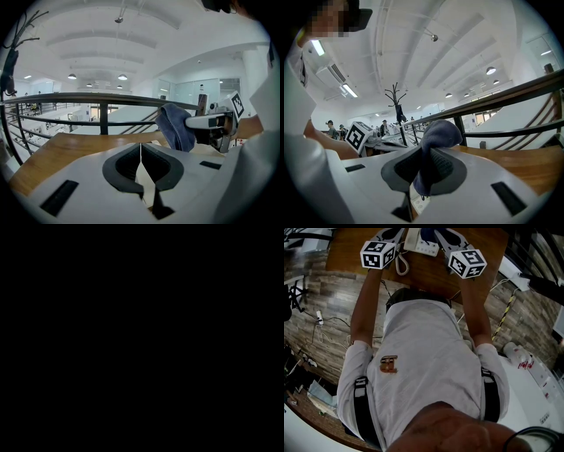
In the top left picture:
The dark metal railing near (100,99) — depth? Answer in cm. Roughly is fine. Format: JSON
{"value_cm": 42}
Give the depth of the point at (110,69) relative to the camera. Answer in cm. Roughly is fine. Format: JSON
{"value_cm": 479}
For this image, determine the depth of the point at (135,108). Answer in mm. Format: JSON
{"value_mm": 2300}
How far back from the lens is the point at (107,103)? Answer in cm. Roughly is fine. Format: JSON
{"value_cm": 45}
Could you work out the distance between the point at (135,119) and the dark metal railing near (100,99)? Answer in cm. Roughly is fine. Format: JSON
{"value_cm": 196}
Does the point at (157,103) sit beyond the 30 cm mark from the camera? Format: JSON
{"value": true}
